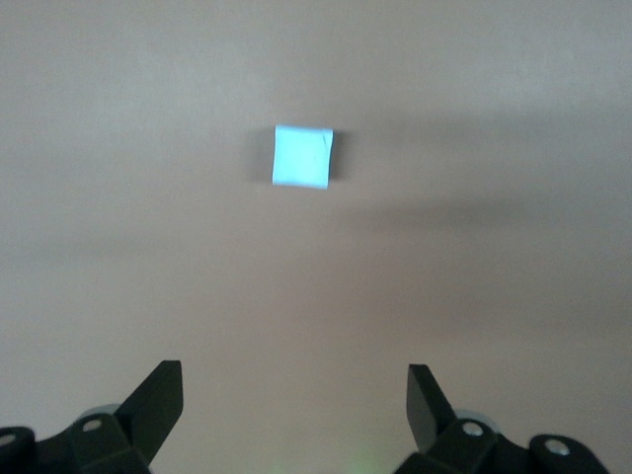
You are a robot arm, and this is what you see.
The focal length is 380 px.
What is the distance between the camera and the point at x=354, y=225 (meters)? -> 0.491 meters
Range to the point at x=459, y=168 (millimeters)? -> 465 millimeters
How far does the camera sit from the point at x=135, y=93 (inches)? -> 17.5 inches
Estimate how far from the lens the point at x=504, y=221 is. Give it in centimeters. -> 48.4 centimeters
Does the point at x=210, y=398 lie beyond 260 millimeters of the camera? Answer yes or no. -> yes
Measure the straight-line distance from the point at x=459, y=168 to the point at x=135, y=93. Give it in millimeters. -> 395 millimeters
